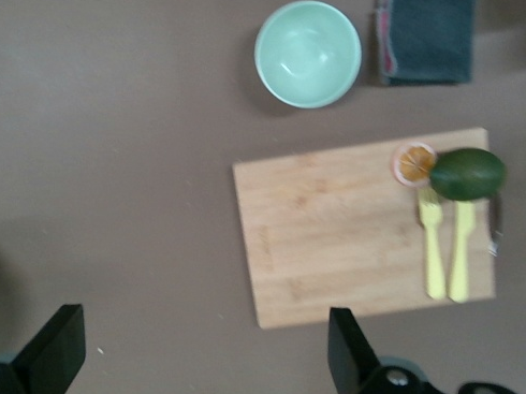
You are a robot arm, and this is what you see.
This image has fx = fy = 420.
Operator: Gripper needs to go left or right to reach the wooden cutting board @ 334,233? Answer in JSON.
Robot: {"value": "right"}
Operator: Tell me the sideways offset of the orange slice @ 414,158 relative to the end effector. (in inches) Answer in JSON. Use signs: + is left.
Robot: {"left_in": -9.5}
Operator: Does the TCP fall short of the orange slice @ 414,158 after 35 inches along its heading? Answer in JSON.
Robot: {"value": false}
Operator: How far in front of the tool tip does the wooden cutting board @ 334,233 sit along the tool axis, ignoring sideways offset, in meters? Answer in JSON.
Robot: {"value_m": 0.388}
